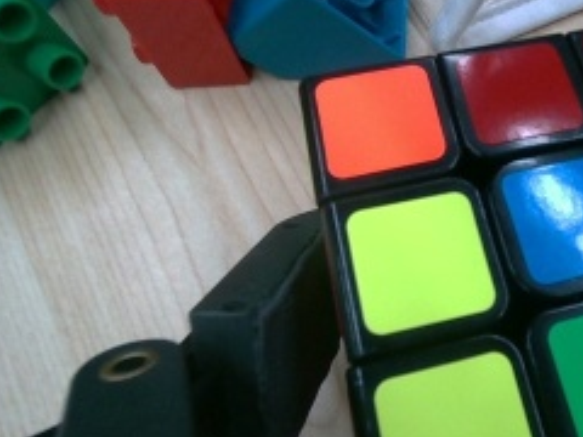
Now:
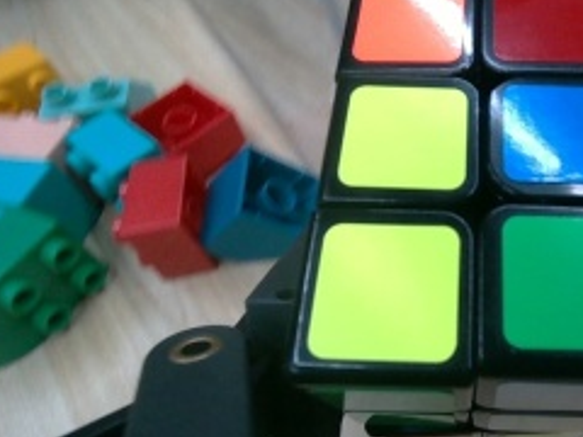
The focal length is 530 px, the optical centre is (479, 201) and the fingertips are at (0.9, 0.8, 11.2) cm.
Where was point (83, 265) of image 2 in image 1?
[47, 45]
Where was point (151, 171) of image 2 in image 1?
out of view
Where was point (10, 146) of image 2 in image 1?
out of view
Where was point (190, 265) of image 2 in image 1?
[210, 70]
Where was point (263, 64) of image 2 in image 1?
out of view
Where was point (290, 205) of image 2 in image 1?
[367, 0]
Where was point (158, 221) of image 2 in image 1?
out of view
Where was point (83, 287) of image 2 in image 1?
[48, 78]
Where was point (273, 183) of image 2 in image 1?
out of view
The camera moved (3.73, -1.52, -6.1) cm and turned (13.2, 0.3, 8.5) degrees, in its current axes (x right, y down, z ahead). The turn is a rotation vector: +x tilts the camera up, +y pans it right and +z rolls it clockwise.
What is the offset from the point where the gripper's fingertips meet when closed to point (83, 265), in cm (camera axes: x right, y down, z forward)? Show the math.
In image 1: (47, 45)
Lens distortion: small
Corrected for the turn = (47, 45) rotated by (-13.2, -0.3, -8.5) degrees = (45, 234)
Parallax in x = 45 - 83 = -38 px
Pixels from centre = 45 - 479 = -434 px
Depth = (focal length × move right - pixels from centre × move ahead) / parallax = (530 × 3.73 - (-434) × (-6.1)) / (-38) = (1976.9 - 2647.4) / (-38) = -670.5 / (-38) = 17.6 cm
Right of the camera ≈ -13.3 cm
Down from the camera ≈ 2.2 cm
Offset = (right, down, depth) - fingertips = (-13.3, 2.2, 17.6) - (0.9, 0.8, 11.2) = (-14.2, 1.4, 6.4) cm
Between the fingers? no
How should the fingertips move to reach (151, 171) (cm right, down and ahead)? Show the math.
In image 1: out of view, so can't triangulate
Depth by eye ≈ 18.1 cm
Right of the camera = (x - centre x) × depth / focal length = (151 - 479) × 18.1 / 530 = -11.2 cm
Down from the camera = (y - centre y) × depth / focal length = (171 - 201) × 18.1 / 530 = -1.0 cm
Offset = (right, down, depth) - fingertips = (-11.2, -1.0, 18.1) - (0.9, 0.8, 11.2) = (-12.1, -1.8, 6.9) cm
Between the fingers? no
